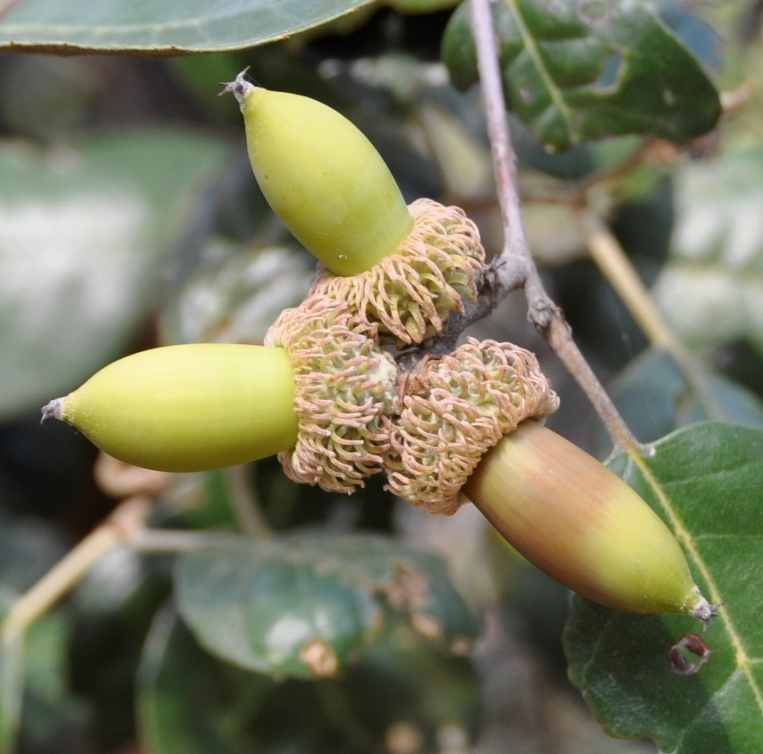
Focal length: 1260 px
What's the minimum gripper opening that fits around the blurred leaf near x=313, y=601?
=> About 1.8 centimetres.
What's the minimum gripper opening that fits around the yellow-green acorn near x=187, y=405?
=> About 1.1 centimetres.
What's the minimum gripper opening that fits around the brown-tipped acorn near x=583, y=524?
=> About 1.0 centimetres.
Measure how far the acorn near x=359, y=217 and the yellow-green acorn near x=187, y=405 are from each other.
=> About 2.3 centimetres.
Which of these two is further from the camera: the blurred leaf near x=313, y=601, the yellow-green acorn near x=187, y=405?
=> The blurred leaf.
I'm curious how long the acorn near x=359, y=217 is.
=> About 3.0 centimetres.
